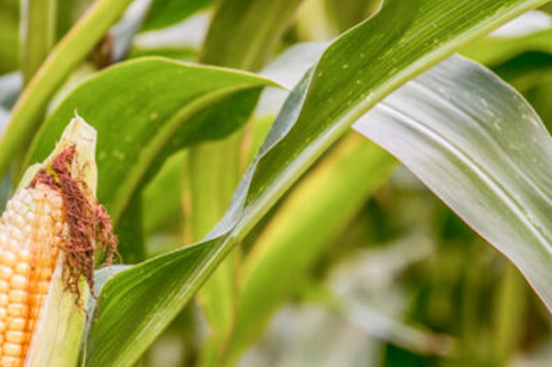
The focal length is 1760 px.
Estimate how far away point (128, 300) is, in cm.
65.6
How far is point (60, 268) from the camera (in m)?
0.65
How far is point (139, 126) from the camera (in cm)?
77.3
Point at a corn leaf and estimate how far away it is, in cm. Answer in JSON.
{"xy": [149, 118], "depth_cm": 77.0}
